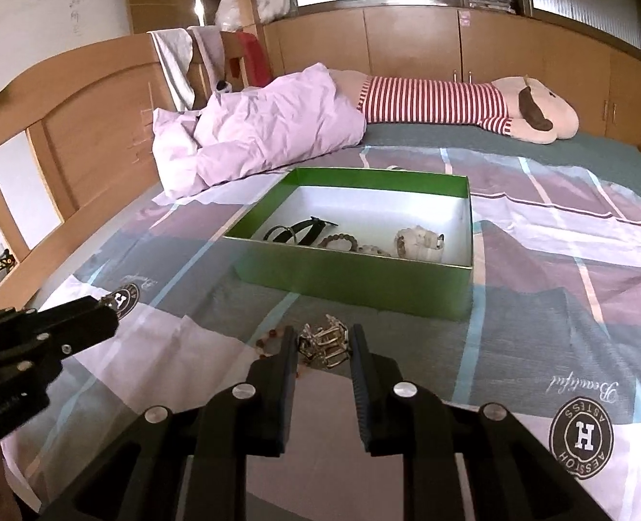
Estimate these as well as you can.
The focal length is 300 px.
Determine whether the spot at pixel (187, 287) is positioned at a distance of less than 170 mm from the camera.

no

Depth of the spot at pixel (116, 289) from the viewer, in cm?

Looks like 39.9 cm.

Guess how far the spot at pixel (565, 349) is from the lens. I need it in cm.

Roughly 21.4 cm.

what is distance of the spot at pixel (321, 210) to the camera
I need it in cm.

Approximately 48.6 cm.

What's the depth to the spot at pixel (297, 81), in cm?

Looks like 72.1 cm.

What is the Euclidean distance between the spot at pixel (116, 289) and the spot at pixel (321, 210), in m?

Around 0.368 m.

